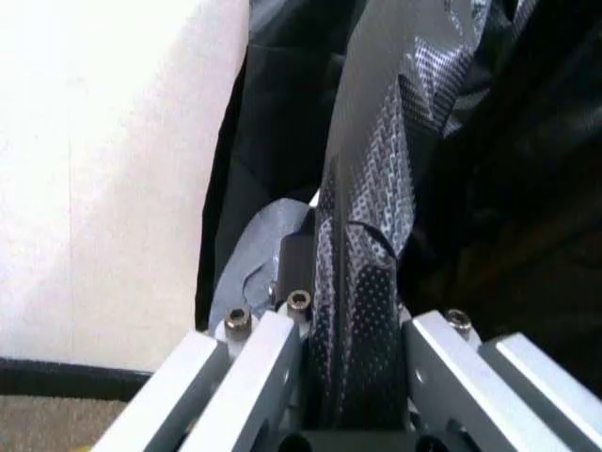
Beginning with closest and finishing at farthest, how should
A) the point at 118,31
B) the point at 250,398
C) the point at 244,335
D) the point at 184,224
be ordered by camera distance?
the point at 250,398, the point at 244,335, the point at 118,31, the point at 184,224

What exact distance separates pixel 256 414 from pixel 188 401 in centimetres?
1.5

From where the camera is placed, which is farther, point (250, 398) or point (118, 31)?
point (118, 31)

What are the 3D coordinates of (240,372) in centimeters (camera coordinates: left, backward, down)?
(1.3, -6.8, 2.4)

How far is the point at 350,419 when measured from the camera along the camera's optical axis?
8.0 cm

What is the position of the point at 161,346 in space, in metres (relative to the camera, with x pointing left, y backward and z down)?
(0.193, -0.423, 0.123)

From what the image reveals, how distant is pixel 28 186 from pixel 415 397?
0.362 m

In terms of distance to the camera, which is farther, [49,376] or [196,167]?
[49,376]

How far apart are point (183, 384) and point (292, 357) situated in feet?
0.093

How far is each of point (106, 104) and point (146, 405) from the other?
273 mm

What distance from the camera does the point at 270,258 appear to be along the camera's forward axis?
13.6 cm

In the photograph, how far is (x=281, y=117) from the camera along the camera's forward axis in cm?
22.4

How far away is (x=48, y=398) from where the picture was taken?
436mm

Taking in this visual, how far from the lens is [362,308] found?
79 millimetres

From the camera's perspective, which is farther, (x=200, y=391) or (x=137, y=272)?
(x=137, y=272)

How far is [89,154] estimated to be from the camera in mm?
285

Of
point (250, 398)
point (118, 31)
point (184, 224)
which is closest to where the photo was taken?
point (250, 398)

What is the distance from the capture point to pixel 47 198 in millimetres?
295

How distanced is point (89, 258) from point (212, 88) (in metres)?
0.201

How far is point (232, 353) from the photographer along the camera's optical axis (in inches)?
3.33

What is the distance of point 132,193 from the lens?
309mm

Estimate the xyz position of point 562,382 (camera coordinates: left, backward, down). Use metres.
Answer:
(-0.056, -0.065, 0.025)

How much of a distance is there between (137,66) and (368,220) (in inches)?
10.22
